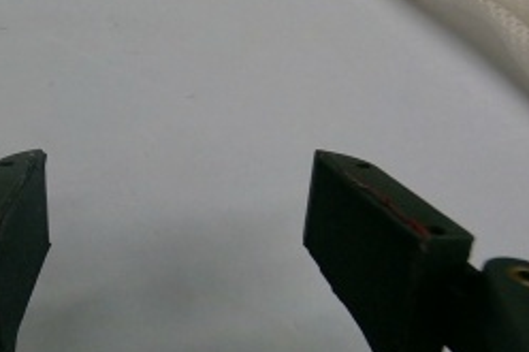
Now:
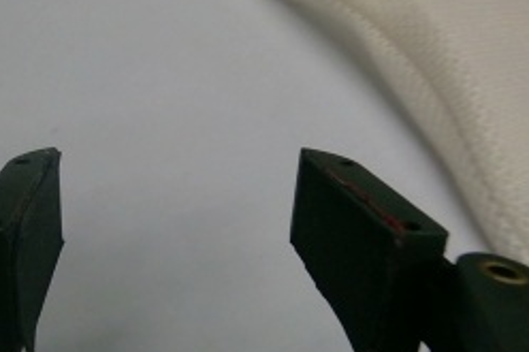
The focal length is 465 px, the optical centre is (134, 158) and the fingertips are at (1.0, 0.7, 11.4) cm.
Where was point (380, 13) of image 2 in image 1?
[520, 1]
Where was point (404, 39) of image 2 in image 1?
out of view
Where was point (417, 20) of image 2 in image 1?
out of view
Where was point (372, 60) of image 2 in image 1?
[508, 50]
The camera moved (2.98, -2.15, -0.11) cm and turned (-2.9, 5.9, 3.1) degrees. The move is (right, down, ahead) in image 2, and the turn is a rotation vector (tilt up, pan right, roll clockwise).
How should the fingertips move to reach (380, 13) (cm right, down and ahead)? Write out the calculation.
In image 1: (520, 1)
Lens distortion: small
With the camera's turn undone = (520, 1) rotated by (2.9, -5.9, -3.1) degrees = (443, -31)
Parallax in x = 443 − 380 = 63 px
Pixels from centre = 443 − 134 = 309 px
Depth = (focal length × move right − pixels from centre × move ahead) ÷ parallax = (465 × 2.98 − 309 × (-0.11)) ÷ 63 = (1385.7 − (-33.99)) ÷ 63 = 1419.69 ÷ 63 = 22.5 cm
Right of the camera = (x − centre x) × depth ÷ focal length = (380 − 134) × 22.5 ÷ 465 = 11.9 cm
Down from the camera = (y − centre y) × depth ÷ focal length = (13 − 158) × 22.5 ÷ 465 = -7.0 cm
Offset = (right, down, depth) − fingertips = (11.9, -7.0, 22.5) − (1.0, 0.7, 11.4) = (10.9, -7.7, 11.1) cm
Would closing now pinch that exact spot? no
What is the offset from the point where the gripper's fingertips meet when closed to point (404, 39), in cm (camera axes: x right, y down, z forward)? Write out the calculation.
In image 1: out of view, so can't triangulate
Depth by eye ≈ 22.6 cm
Right of the camera = (x − centre x) × depth ÷ focal length = (404 − 134) × 22.6 ÷ 465 = 13.1 cm
Down from the camera = (y − centre y) × depth ÷ focal length = (39 − 158) × 22.6 ÷ 465 = -5.8 cm
Offset = (right, down, depth) − fingertips = (13.1, -5.8, 22.6) − (1.0, 0.7, 11.4) = (12.1, -6.5, 11.2) cm
Would closing now pinch that exact spot? no
